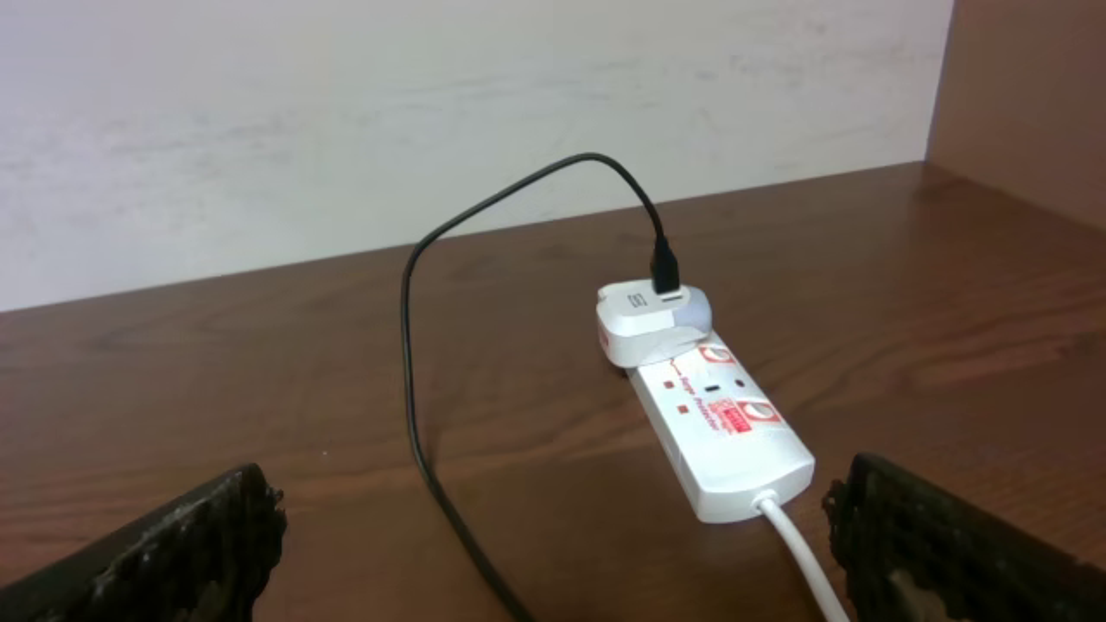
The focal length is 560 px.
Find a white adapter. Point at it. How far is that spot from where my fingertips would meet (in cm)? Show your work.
Where the fingertips would meet: at (546, 514), depth ≈ 9.5 cm
White adapter: at (654, 325), depth ≈ 34.2 cm
Forward = object depth - fingertip depth = 34.2 - 9.5 = 24.7 cm
Right of the fingertips ≈ 6.5 cm
Down from the fingertips ≈ -2.4 cm
Total distance = sqrt(forward^2 + right^2 + down^2) = sqrt(24.7^2 + 6.5^2 + (-2.4)^2) = 25.7 cm
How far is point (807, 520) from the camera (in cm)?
27.1
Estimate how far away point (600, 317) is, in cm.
35.4
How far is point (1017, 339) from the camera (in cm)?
37.1
